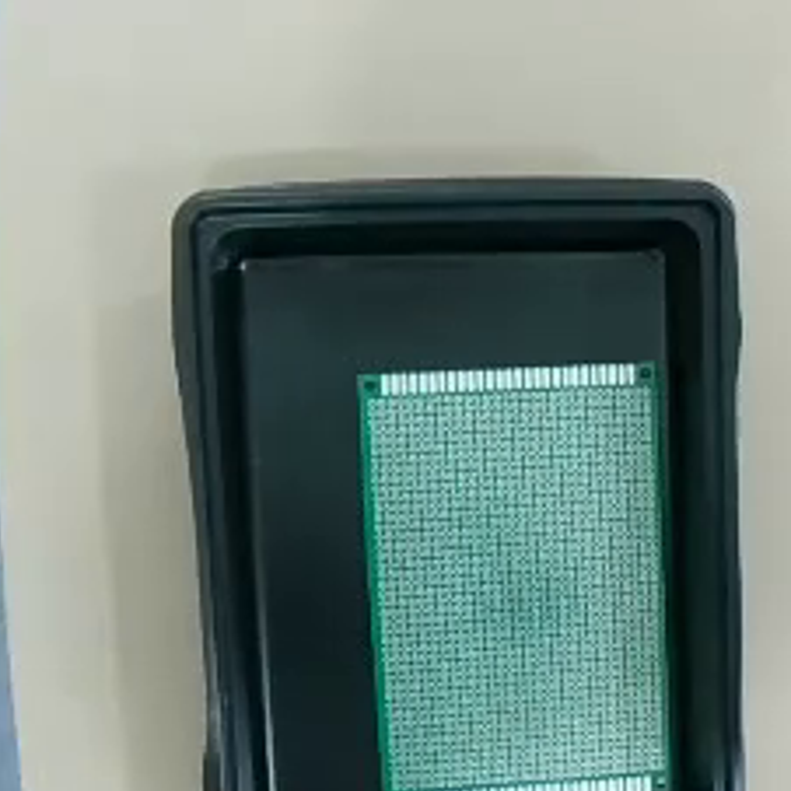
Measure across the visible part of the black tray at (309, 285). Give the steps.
Real size ≈ 13.3 cm
Edges: (199, 567), (738, 544)
Size in pixels = sqrt((738 - 199)^2 + (567 - 544)^2) = 539 px
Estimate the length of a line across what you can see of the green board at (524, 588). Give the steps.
Real size ≈ 7.8 cm
Edges: (371, 594), (662, 583)
Size in pixels = sqrt((662 - 371)^2 + (594 - 583)^2) = 291 px
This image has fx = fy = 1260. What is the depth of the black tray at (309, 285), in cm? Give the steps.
Depth = focal length * real size / size in pixels = 1260 * 13.3 / 539 = 31.1 cm
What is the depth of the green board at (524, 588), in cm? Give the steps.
Depth = focal length * real size / size in pixels = 1260 * 7.8 / 291 = 33.8 cm
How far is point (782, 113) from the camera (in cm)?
33.9
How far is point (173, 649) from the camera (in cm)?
33.0
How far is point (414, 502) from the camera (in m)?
0.333
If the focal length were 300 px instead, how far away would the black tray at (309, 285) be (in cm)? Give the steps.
Depth = focal length * real size / size in pixels = 300 * 13.3 / 539 = 7.4 cm
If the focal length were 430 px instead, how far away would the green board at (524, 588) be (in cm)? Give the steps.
Depth = focal length * real size / size in pixels = 430 * 7.8 / 291 = 11.5 cm
